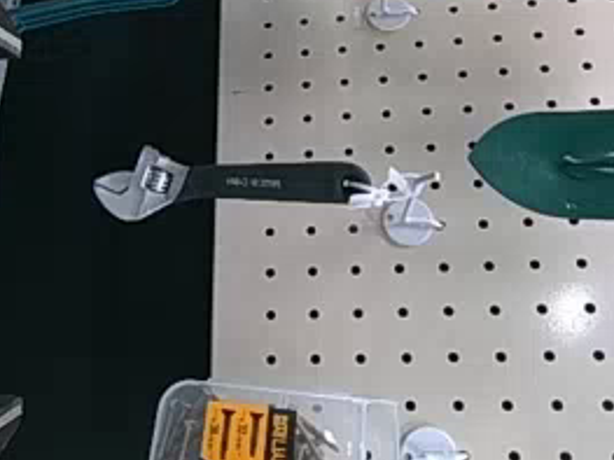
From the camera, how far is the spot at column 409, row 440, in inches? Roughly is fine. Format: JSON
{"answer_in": 12}
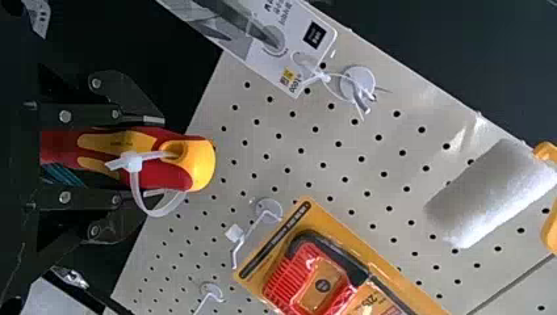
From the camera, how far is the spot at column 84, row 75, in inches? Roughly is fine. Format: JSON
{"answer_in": 4}
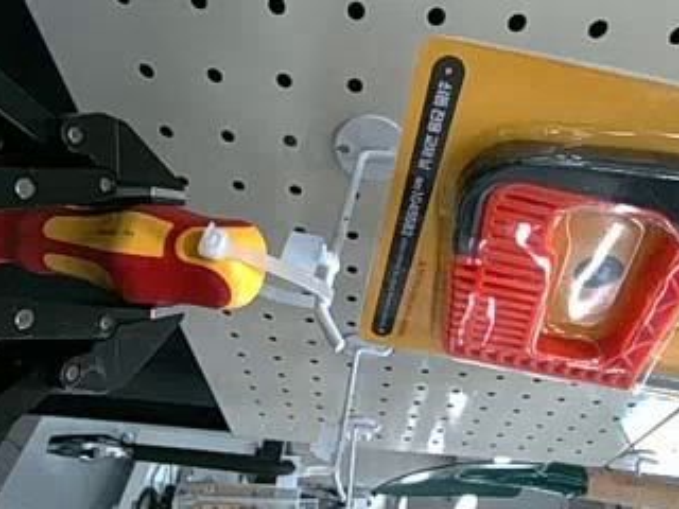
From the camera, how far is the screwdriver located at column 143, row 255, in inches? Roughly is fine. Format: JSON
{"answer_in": 5}
